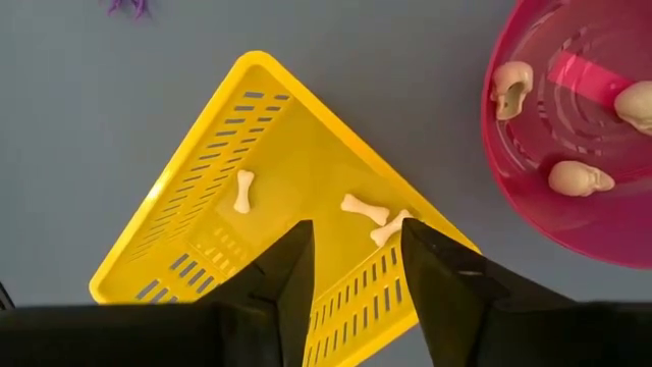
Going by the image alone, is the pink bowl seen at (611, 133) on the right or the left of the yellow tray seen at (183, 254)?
right
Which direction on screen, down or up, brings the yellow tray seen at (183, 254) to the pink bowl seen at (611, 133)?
up
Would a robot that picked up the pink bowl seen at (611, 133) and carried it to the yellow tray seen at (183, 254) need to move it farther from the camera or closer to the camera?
farther
